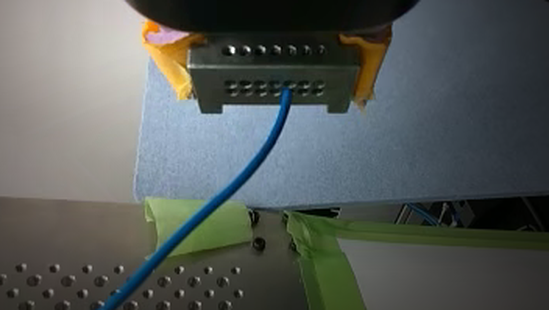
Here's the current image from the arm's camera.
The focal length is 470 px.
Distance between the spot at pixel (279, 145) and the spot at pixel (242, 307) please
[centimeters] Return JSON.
{"result_cm": 18.2}
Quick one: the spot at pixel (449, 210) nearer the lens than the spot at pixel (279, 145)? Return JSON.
{"result": false}
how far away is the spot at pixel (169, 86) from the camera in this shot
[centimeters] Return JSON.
{"result_cm": 51.7}
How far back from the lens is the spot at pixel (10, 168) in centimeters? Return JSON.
{"result_cm": 67.7}
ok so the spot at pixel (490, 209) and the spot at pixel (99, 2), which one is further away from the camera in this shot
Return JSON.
{"result": "spot at pixel (490, 209)"}
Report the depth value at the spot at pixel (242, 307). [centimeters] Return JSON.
{"result_cm": 32.2}
